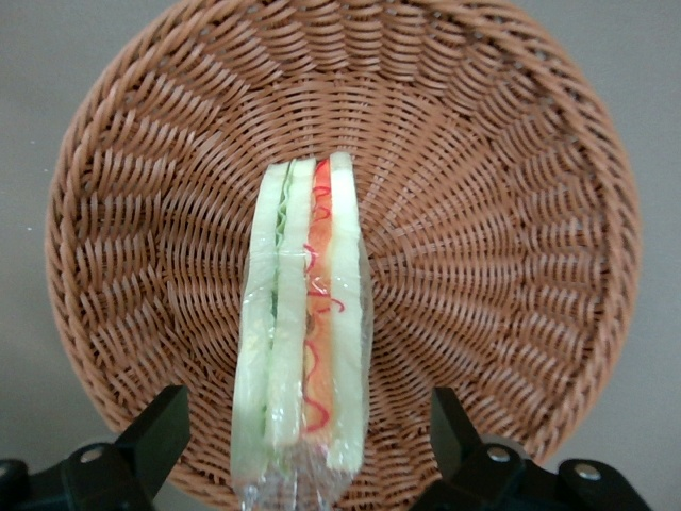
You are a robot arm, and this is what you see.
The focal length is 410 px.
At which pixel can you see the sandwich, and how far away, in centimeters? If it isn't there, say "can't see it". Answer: (303, 331), 15.6 cm
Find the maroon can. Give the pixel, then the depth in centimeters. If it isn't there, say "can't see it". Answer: can't see it
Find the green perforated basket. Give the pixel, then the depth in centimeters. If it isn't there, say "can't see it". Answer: can't see it
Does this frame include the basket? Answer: Yes.
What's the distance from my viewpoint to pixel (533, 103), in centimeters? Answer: 19.4 cm.
